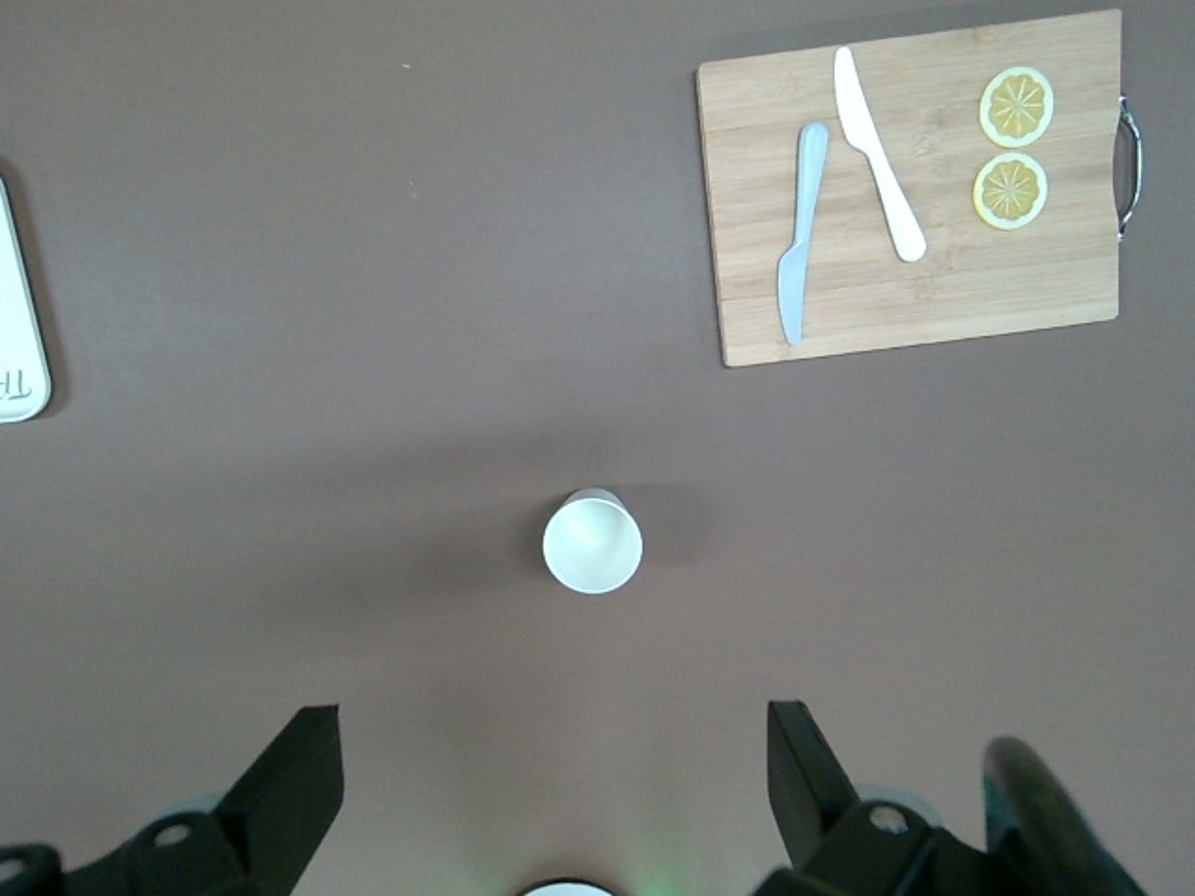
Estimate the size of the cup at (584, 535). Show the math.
Actual span ≈ 7.7 cm
Opposite edges: (558, 509), (628, 579)
Apparent span = sqrt((628 - 558)^2 + (579 - 509)^2) = 99 px
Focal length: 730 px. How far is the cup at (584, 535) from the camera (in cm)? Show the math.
Distance = focal length * actual span / apparent span = 730 * 7.7 / 99 = 56.8 cm
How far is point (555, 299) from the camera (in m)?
0.606
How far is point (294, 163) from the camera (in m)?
0.584
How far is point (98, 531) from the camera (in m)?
0.640
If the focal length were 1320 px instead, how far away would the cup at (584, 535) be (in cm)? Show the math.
Distance = focal length * actual span / apparent span = 1320 * 7.7 / 99 = 102.7 cm
